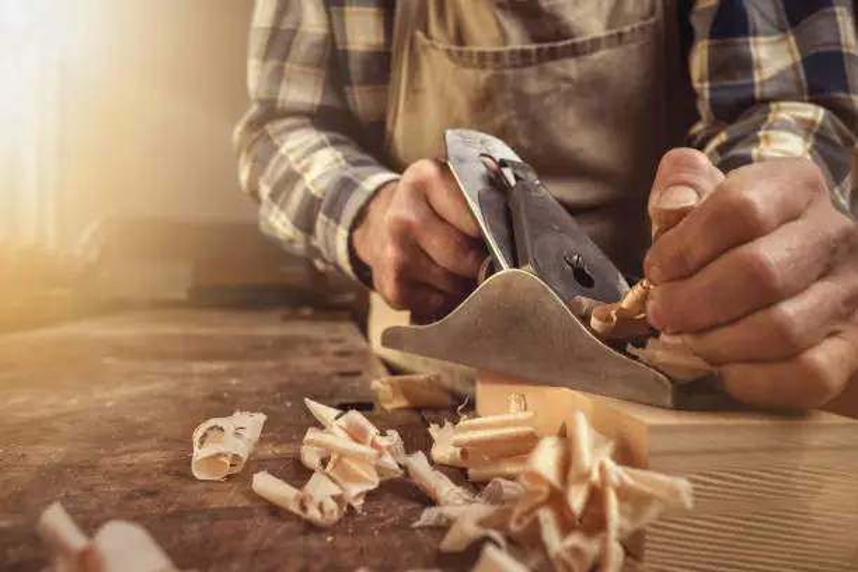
What's the z-distance of the hand plane at pixel (536, 292) from the camera? -> 0.562 m from the camera.
